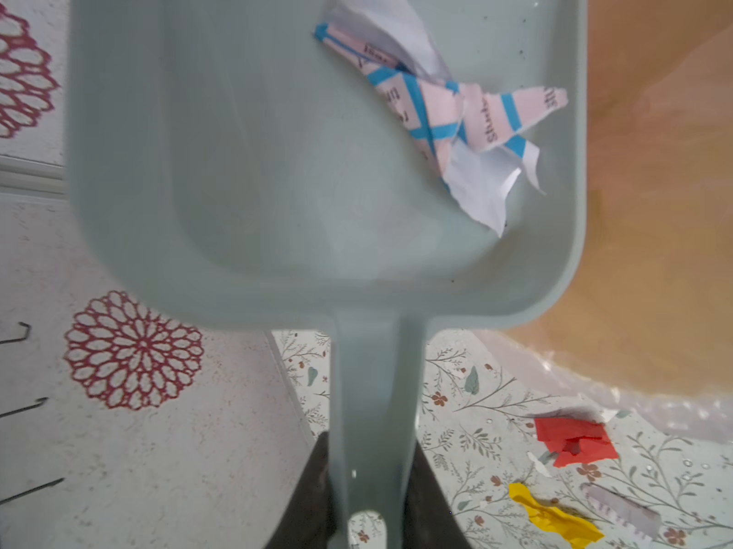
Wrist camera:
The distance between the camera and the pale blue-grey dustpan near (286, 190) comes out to 85 mm.
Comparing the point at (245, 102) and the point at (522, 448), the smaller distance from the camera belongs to the point at (245, 102).
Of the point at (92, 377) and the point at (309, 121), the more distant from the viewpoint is the point at (92, 377).
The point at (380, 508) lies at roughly 71 mm from the camera.
